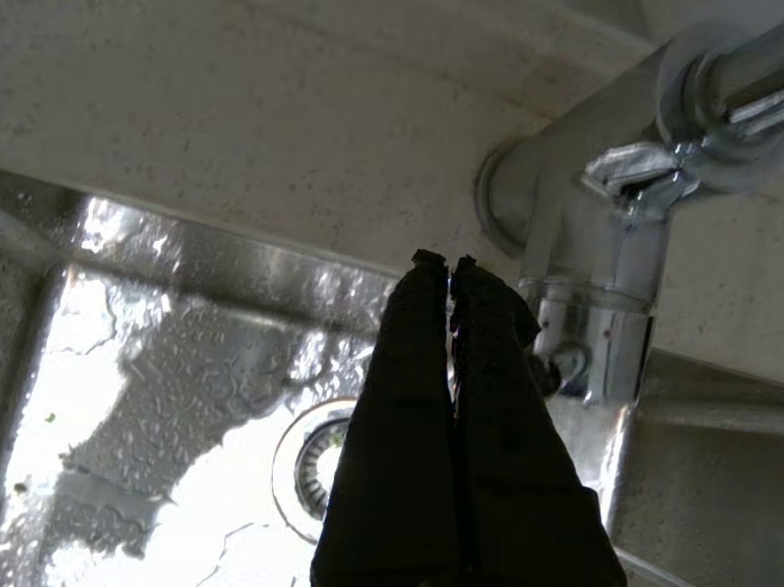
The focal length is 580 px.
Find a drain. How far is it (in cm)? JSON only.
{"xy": [309, 448], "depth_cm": 44.2}
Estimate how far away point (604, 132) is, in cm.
16.9
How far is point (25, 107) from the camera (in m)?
0.208
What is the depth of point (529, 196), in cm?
21.9
